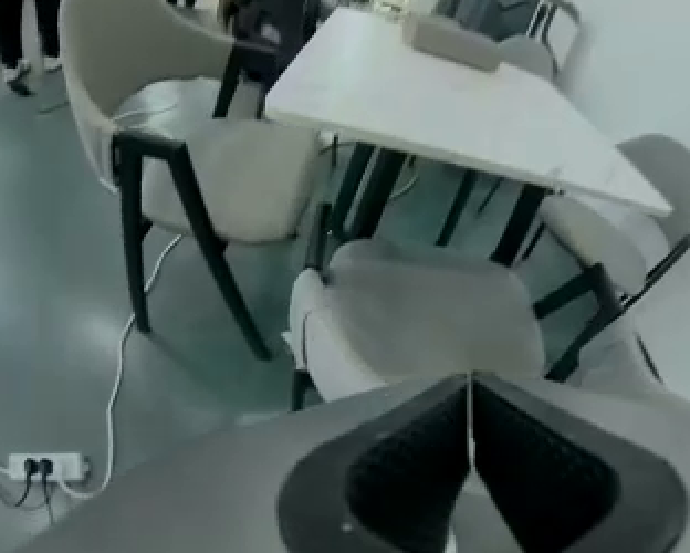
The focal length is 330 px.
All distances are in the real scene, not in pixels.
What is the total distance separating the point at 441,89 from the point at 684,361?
127.9 centimetres

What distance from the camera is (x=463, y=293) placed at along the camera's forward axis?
2.058ft

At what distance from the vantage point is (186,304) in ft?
3.264

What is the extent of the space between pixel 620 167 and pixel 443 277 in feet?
1.407

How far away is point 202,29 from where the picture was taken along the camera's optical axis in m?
0.692

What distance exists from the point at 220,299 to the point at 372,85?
78.6 cm

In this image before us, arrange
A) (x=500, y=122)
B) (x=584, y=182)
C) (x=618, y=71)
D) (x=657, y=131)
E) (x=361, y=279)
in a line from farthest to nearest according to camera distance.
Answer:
(x=618, y=71)
(x=657, y=131)
(x=361, y=279)
(x=500, y=122)
(x=584, y=182)

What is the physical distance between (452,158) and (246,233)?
41.6 centimetres

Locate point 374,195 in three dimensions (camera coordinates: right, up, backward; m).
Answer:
(0.051, 0.147, -0.607)

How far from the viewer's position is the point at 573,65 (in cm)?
139.8

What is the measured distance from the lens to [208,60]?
74.6cm

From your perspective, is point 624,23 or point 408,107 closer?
point 408,107

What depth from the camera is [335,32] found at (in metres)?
0.580

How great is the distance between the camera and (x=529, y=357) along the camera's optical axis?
561mm

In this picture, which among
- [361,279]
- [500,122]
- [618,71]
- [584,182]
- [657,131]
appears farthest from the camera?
[618,71]

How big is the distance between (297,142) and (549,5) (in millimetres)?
1544

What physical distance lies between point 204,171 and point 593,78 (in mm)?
1894

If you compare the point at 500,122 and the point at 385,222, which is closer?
the point at 500,122

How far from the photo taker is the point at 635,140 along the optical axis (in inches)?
31.82

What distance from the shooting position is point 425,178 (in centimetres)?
159.8

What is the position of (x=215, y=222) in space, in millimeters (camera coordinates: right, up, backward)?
(-241, 93, -634)

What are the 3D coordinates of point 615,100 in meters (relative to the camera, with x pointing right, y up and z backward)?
(1.289, 0.843, -1.113)

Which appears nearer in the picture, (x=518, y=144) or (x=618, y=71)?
(x=518, y=144)
